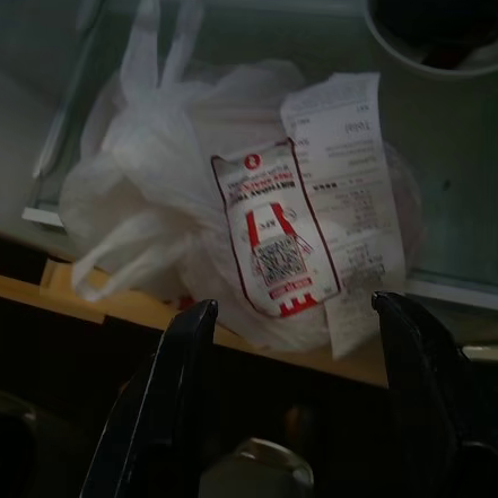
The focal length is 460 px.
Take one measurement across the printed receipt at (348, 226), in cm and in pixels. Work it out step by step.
Actual size ≈ 16.7 cm
Edge pixels: (328, 80), (364, 340)
Size in the image = √((364 − 328)² + (340 − 80)²) = 262 px
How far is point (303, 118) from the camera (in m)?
0.274
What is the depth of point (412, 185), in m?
0.311
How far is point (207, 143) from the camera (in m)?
0.267
